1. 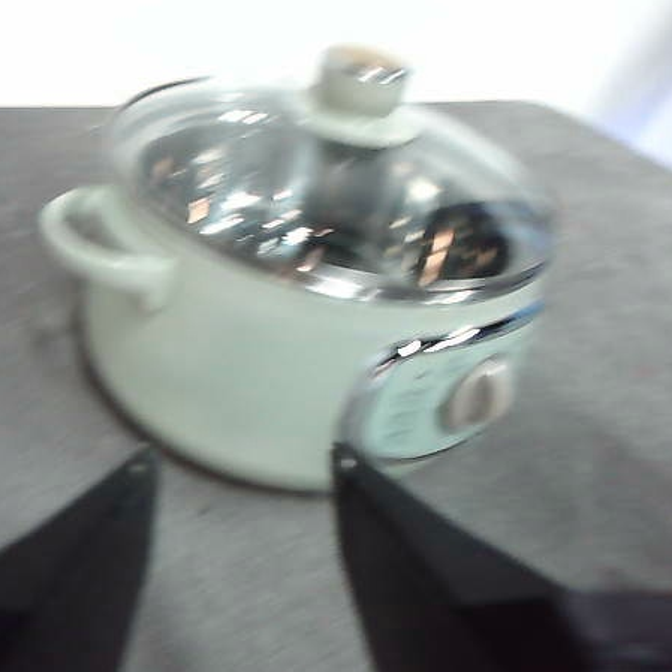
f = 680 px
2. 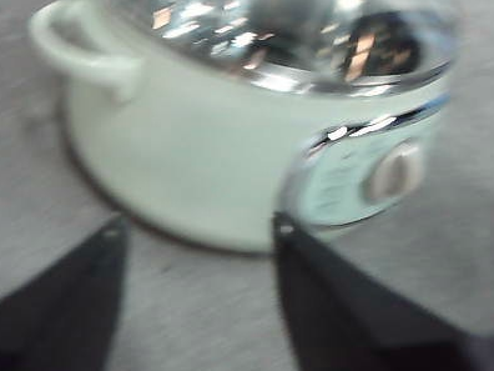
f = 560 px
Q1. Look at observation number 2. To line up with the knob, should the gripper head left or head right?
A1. Right.

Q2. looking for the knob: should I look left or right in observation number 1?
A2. Right.

